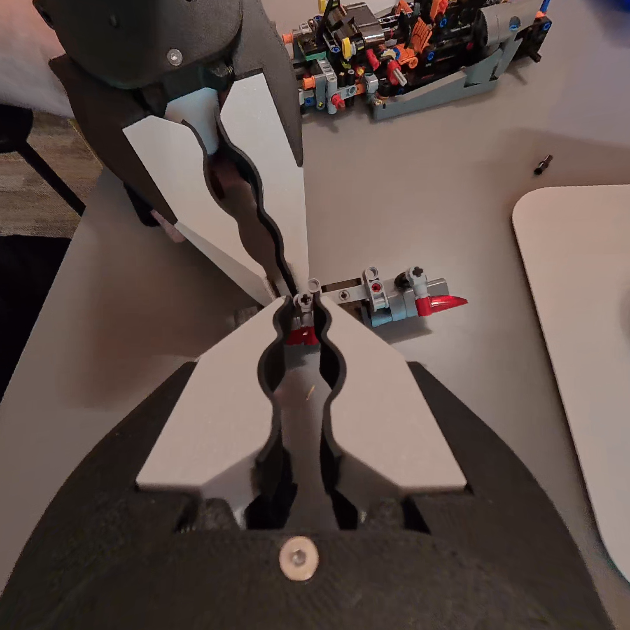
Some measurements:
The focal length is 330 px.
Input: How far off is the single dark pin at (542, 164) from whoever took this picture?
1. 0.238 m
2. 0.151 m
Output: 1
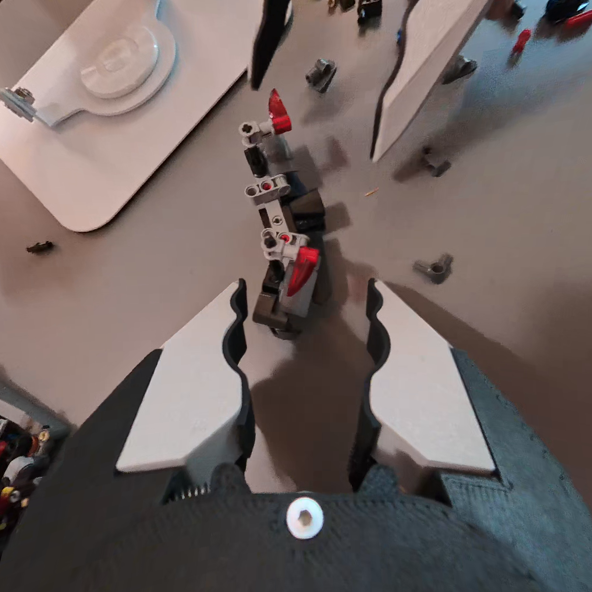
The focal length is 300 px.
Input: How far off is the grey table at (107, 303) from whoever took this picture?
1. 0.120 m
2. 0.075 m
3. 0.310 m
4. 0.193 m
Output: 4
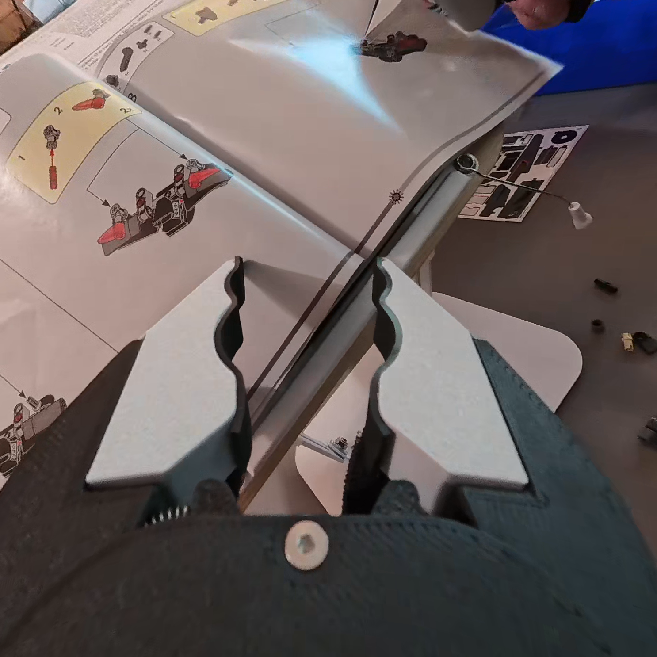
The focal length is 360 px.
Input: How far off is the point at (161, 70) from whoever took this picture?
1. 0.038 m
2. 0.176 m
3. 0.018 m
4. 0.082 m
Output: 2
